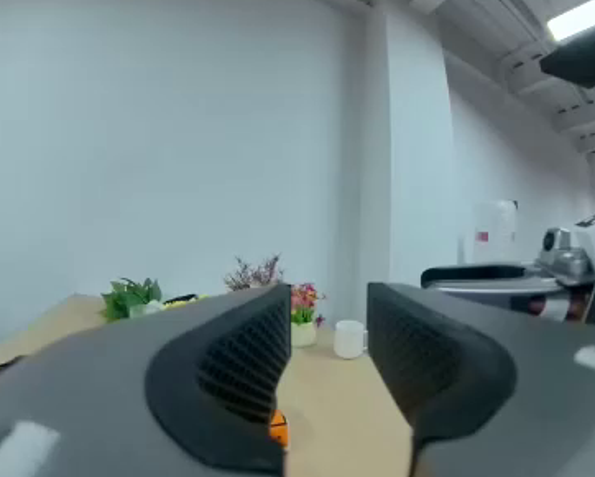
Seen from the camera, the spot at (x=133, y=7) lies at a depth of 0.81m.
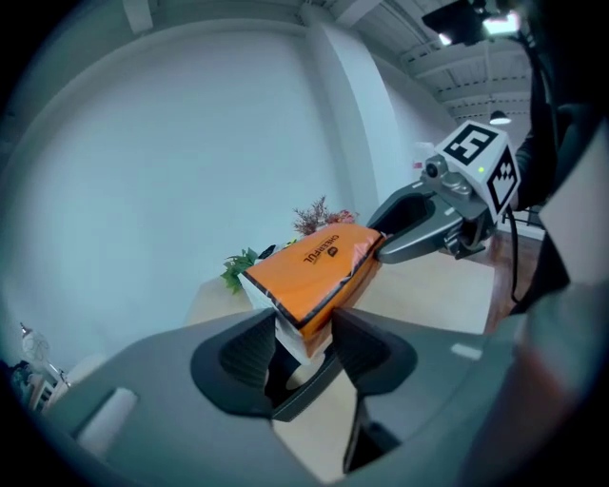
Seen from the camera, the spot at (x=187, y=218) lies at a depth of 0.72m.
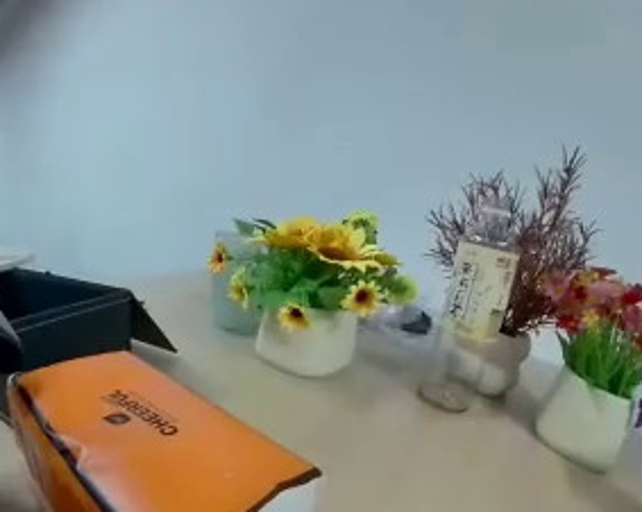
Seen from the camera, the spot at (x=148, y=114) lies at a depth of 1.28m.
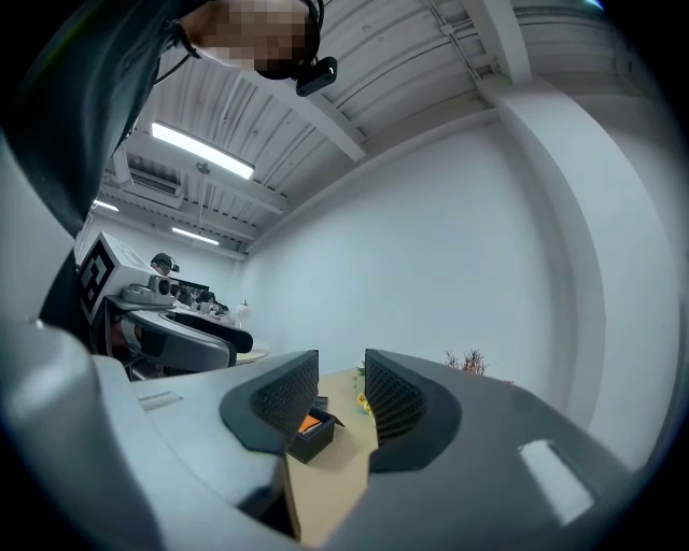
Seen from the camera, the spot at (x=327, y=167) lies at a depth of 1.99m.
